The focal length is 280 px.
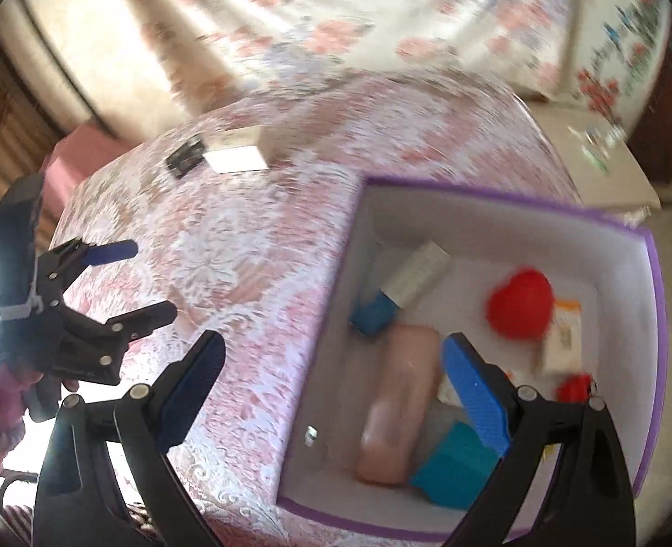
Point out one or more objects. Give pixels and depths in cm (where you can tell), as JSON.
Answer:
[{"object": "white-and-blue carton", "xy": [402, 287], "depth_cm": 24.6}, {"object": "red heart", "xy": [518, 303], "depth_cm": 20.0}, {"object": "red toy car", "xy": [576, 388]}, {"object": "cream side table", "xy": [603, 165]}, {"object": "pink case", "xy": [399, 397], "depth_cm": 20.9}]

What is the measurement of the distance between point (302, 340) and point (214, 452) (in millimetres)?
172

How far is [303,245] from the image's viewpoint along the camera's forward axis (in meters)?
0.326

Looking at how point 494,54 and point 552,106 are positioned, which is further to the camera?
point 552,106

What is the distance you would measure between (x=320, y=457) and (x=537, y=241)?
281 millimetres

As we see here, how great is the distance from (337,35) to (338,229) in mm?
584

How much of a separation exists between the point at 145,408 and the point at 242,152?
1.240 feet

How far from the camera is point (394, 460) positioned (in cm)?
18.8

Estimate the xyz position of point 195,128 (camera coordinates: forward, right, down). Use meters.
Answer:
(0.517, -0.321, -0.325)

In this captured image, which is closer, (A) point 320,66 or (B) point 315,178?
(B) point 315,178

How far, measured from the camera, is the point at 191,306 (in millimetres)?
326

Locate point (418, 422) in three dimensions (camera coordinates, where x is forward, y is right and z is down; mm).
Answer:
(198, 67, 122)

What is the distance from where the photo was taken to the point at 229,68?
598mm

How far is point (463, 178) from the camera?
0.319 m

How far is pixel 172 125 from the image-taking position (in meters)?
0.846

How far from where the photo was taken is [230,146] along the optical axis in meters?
0.362

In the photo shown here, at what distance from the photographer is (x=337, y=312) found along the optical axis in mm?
193

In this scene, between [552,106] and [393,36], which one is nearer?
[393,36]
